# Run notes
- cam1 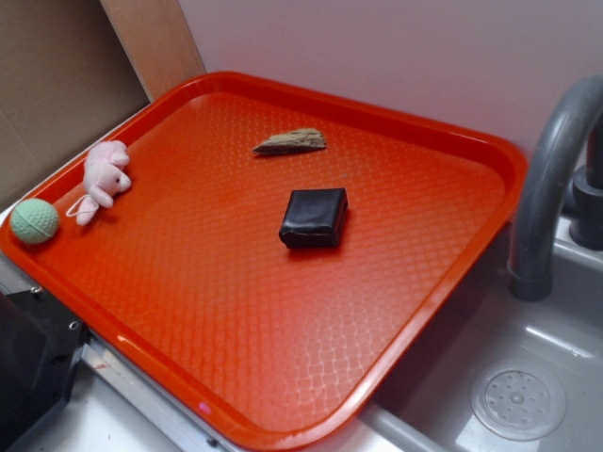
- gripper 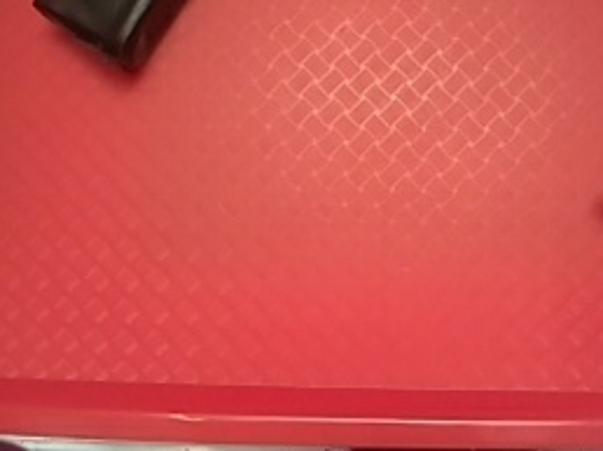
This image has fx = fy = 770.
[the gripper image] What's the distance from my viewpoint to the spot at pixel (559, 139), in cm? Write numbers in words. twenty-nine centimetres
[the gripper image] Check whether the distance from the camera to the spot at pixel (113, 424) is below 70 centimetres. yes
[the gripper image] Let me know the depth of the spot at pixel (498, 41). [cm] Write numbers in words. twenty-nine centimetres
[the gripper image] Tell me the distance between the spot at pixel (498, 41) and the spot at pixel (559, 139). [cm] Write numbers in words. four centimetres
